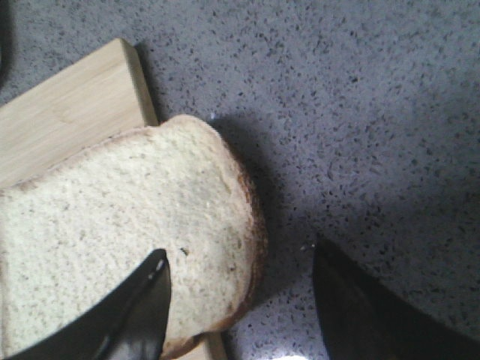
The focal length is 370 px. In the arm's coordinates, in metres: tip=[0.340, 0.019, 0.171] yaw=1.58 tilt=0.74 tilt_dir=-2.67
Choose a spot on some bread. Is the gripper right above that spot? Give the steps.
Bread: at (167, 187)
Where the gripper would land: (298, 274)
Offset right in the image ≈ -0.049 m
Offset up in the image ≈ 0.039 m
Image right, in the arm's axes = (cos(yaw), sin(yaw)) = (cos(1.58), sin(1.58)) = (-0.009, 1.000)
Image up, in the arm's axes = (-sin(yaw), cos(yaw)) = (-1.000, -0.009)
Move = offset right × image right + offset up × image up = -0.049 × (-0.009, 1.000) + 0.039 × (-1.000, -0.009) = (-0.039, -0.049) m
Target = tip + move = (0.340, 0.019) + (-0.039, -0.049) = (0.301, -0.030) m
Distance to move = √((-0.039)² + (-0.049)²) = 0.063 m
Lined up (within 0.02 m)? 0.063 ≥ 0.02, so no
